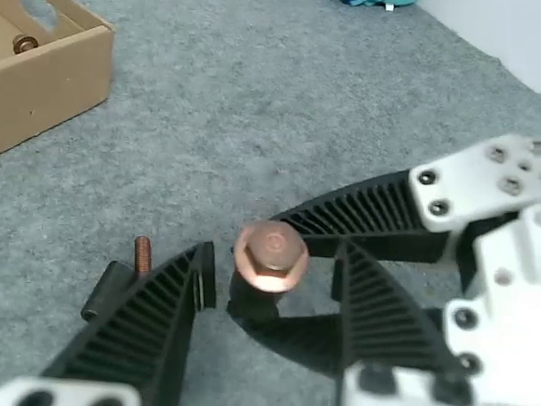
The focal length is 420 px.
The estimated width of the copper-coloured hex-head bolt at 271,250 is 2.1 centimetres.
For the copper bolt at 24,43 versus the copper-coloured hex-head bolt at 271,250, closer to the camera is the copper-coloured hex-head bolt.
